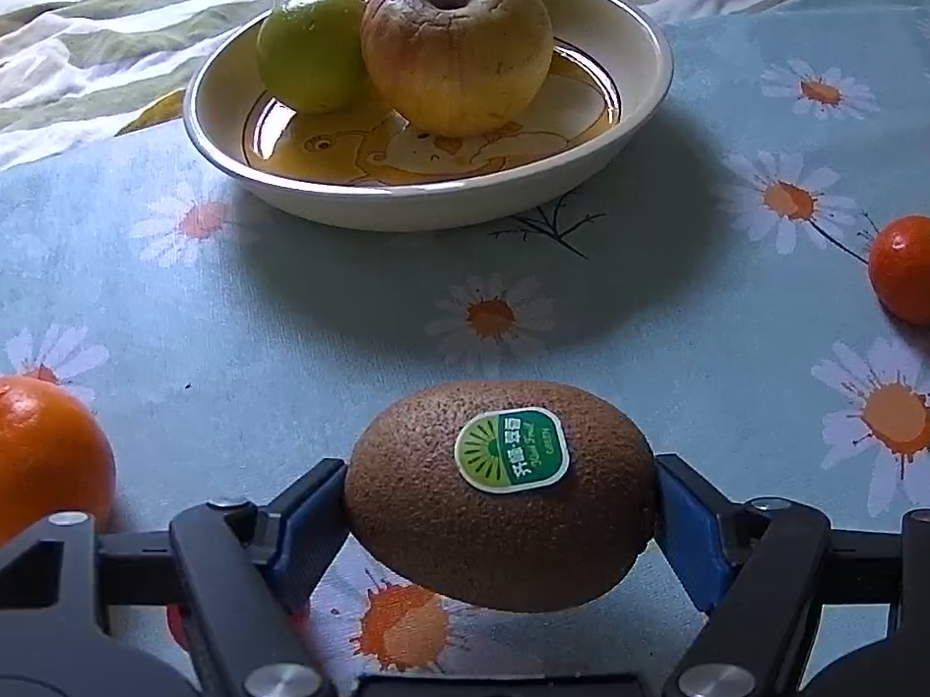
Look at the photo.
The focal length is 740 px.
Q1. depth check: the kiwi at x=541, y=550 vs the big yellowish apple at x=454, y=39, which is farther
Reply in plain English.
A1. From the camera's viewpoint, the farther of the kiwi at x=541, y=550 and the big yellowish apple at x=454, y=39 is the big yellowish apple.

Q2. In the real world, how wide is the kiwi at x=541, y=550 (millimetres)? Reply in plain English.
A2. A grasp on the kiwi at x=541, y=550 requires a jaw opening of about 58 mm.

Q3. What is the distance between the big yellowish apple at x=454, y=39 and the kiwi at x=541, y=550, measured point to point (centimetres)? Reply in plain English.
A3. Taking depth into account, the big yellowish apple at x=454, y=39 and the kiwi at x=541, y=550 are 17.8 cm apart.

